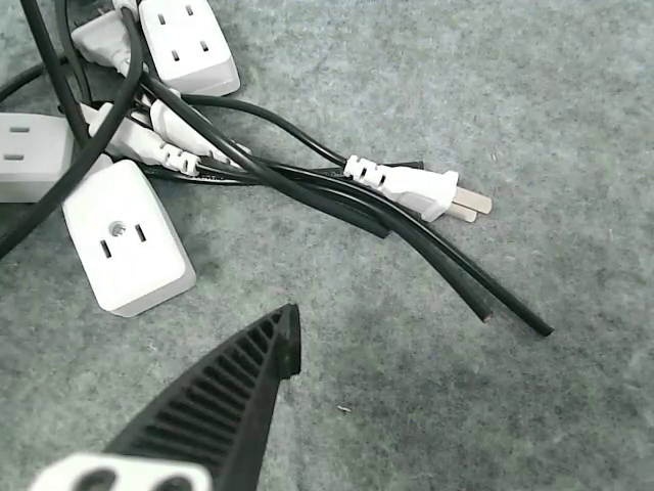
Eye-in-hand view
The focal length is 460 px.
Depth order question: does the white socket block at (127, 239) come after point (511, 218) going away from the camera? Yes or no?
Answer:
no
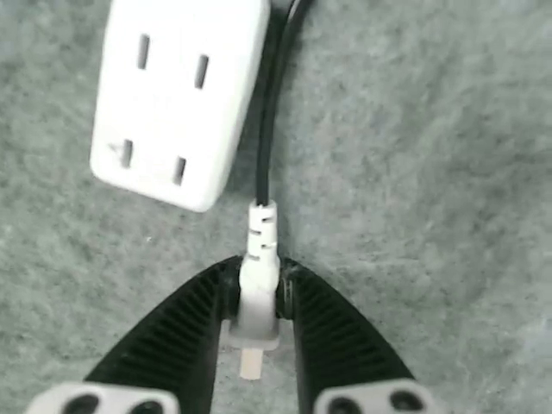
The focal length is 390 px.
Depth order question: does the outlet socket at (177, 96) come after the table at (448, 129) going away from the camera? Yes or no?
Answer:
no
